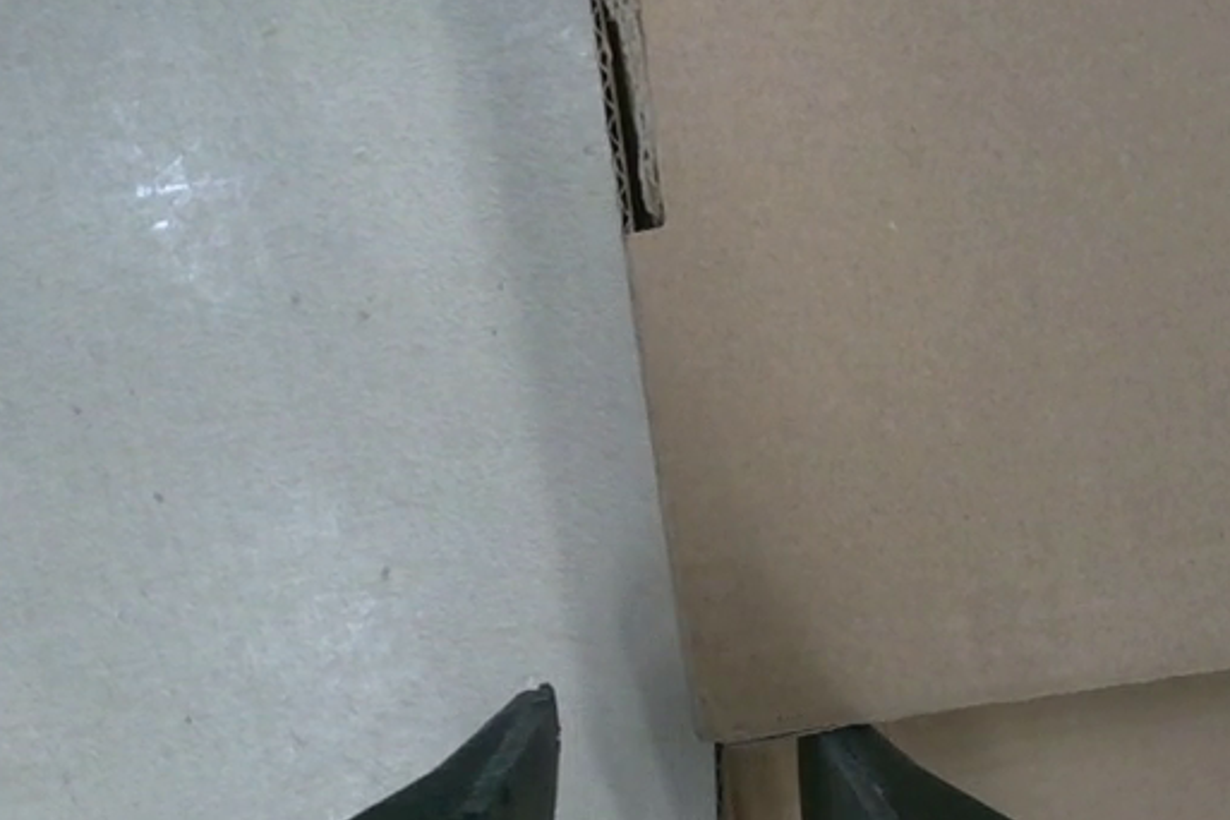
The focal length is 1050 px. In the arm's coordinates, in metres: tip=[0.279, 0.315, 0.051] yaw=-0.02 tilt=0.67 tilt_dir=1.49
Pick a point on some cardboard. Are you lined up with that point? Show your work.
Cardboard: at (1156, 274)
Spot straight below the gripper: (680, 683)
Error right in the picture ≈ 0.052 m
Error up in the picture ≈ 0.055 m
Picture right, in the arm's axes = (cos(yaw), sin(yaw)) = (cos(-0.02), sin(-0.02)) = (1.000, -0.020)
Picture up, in the arm's axes = (-sin(yaw), cos(yaw)) = (0.020, 1.000)
Move = error right × picture right + error up × picture up = 0.052 × (1.000, -0.020) + 0.055 × (0.020, 1.000) = (0.053, 0.054) m
New position = tip + move = (0.279, 0.315) + (0.053, 0.054) = (0.332, 0.369) m
Distance to move = √(0.053² + 0.054²) = 0.076 m
Lined up (within 0.02 m)? 0.076 ≥ 0.02, so no
